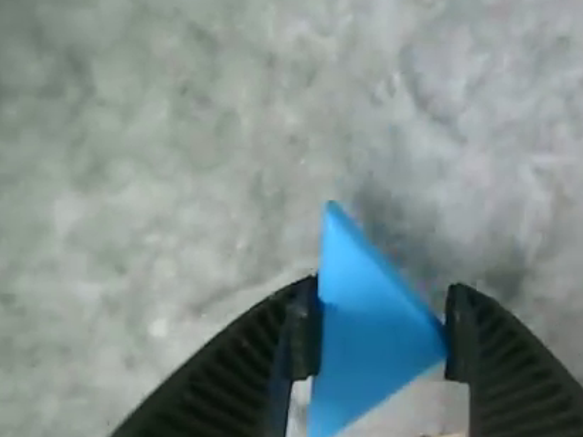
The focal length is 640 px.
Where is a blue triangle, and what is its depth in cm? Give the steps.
Location: (361, 325)
Edge pixels: (322, 325), (444, 334)
Size in the image = sqrt((444 - 322)**2 + (334 - 325)**2) = 122 px
Actual size ~ 2.2 cm
Distance = focal length * actual size / size in the image = 640 * 2.2 / 122 = 11.5 cm
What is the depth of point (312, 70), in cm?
11.5
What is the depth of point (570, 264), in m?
0.132
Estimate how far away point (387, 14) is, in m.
0.110
